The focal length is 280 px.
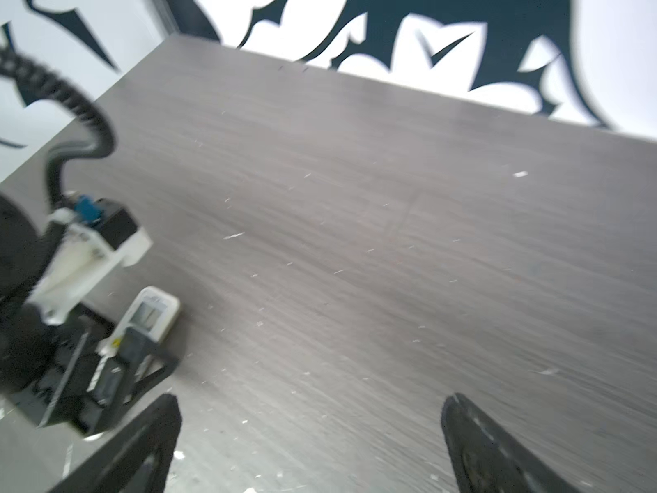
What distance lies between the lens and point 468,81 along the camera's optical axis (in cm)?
43.5

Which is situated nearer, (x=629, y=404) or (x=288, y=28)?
(x=629, y=404)

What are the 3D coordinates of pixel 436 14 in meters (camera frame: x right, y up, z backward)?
(0.148, 0.298, -0.393)

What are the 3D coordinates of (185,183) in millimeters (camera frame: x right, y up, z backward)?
(-207, 86, -388)

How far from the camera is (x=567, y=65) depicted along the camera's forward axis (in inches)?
14.64

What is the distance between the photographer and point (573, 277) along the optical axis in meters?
0.29

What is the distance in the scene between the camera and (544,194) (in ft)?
1.10

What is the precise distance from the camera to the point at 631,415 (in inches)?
9.23

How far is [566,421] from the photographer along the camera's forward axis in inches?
9.26

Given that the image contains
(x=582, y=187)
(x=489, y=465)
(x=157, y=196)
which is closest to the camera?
(x=489, y=465)

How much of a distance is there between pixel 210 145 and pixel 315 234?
23.1cm

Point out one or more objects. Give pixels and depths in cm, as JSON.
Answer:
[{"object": "remote", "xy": [152, 317], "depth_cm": 27.1}]

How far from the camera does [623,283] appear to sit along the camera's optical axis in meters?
0.28

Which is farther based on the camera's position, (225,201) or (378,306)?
(225,201)

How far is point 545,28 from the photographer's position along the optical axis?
0.36 m

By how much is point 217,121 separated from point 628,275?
547 mm

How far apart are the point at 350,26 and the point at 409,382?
19.43 inches

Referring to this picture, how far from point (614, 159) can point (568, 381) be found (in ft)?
0.88
